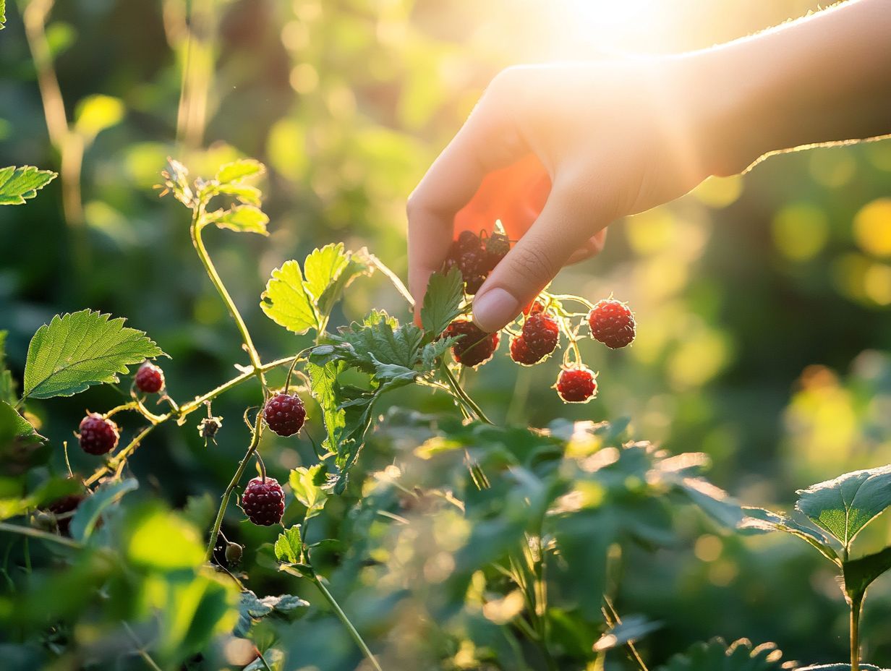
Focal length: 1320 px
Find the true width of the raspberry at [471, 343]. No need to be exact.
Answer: 0.02 m.
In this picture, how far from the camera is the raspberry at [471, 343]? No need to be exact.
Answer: 0.50 m.
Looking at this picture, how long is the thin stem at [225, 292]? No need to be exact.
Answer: 0.07 m.
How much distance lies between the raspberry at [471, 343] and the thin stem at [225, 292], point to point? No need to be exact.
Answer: 0.09 m.
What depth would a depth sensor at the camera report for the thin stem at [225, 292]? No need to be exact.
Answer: 0.49 m.
